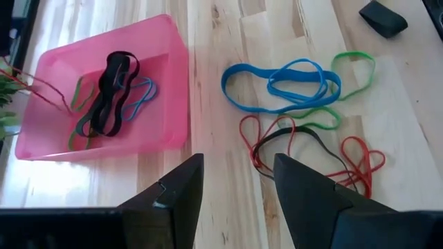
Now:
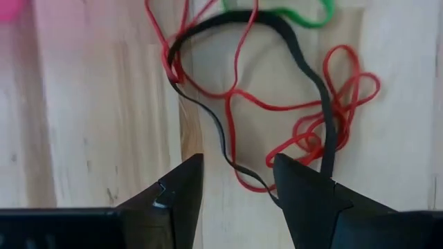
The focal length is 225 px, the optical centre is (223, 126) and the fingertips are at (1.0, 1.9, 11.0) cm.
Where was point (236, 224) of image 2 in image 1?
out of view
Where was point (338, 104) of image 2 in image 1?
[359, 172]
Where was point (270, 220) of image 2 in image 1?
out of view
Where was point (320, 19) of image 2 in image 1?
[334, 124]
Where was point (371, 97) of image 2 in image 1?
[381, 165]
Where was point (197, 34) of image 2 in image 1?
[266, 142]
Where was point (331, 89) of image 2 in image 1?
[351, 163]
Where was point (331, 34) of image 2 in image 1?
[343, 132]
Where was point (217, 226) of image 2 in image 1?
out of view
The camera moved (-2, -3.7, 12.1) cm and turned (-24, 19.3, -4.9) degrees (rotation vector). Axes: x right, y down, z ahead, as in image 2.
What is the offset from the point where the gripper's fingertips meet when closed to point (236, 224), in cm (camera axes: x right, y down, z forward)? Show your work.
Same point in image 1: out of view, so can't triangulate
Depth ≈ 15.8 cm
Right of the camera = (x - centre x) × depth / focal length = (236 - 223) × 15.8 / 225 = 0.9 cm
Down from the camera = (y - centre y) × depth / focal length = (224 - 126) × 15.8 / 225 = 6.9 cm
Offset = (right, down, depth) - fingertips = (0.9, 6.9, 15.8) - (1.0, 1.9, 11.0) = (-0.1, 5.0, 4.8) cm
If I closed now, would that point be between the fingertips? no
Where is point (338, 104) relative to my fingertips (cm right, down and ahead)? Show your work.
Same point in image 1: (359, 172)
Lens distortion: small
Without the rotation = (359, 172) rotated by (24, -19.3, 4.9) degrees = (269, 83)
Parallax in x = 269 - 338 = -69 px
Pixels from centre = 269 - 223 = 46 px
Depth = (focal length × move right - pixels from centre × move ahead) / parallax = (225 × (-2) - 46 × 12.1) / (-69) = (-450 - 556.6) / (-69) = -1006.6 / (-69) = 14.6 cm
Right of the camera = (x - centre x) × depth / focal length = (338 - 223) × 14.6 / 225 = 7.5 cm
Down from the camera = (y - centre y) × depth / focal length = (104 - 126) × 14.6 / 225 = -1.4 cm
Offset = (right, down, depth) - fingertips = (7.5, -1.4, 14.6) - (1.0, 1.9, 11.0) = (6.5, -3.3, 3.6) cm
If I closed now, would that point be between the fingertips? no
